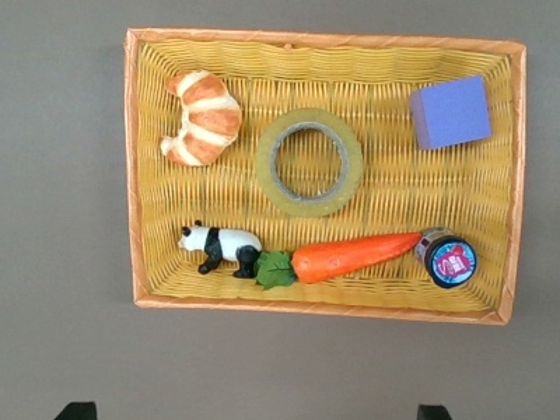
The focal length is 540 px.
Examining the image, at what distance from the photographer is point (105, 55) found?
61.6 cm

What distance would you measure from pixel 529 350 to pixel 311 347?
253mm

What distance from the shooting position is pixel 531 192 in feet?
1.965

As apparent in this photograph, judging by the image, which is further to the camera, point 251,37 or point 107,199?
point 107,199

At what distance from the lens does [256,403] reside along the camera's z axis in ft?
2.102

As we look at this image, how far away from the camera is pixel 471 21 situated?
1.930 feet

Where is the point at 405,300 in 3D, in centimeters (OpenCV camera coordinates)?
(13.5, 9.8, 58.0)

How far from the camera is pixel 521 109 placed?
0.530 meters

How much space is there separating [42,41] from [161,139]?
17.8 centimetres

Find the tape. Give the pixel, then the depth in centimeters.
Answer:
(308, 161), 61.2 centimeters

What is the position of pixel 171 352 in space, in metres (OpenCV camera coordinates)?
(-0.129, 0.170, 0.641)

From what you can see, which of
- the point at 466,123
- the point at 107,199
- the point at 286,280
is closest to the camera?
the point at 466,123

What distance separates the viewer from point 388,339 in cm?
62.4

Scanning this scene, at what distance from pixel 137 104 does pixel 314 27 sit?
0.682ft

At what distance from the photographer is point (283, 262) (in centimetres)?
59.2

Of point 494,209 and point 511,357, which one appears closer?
point 494,209

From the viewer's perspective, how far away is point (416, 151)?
1.973 ft

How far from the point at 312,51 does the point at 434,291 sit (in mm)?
287
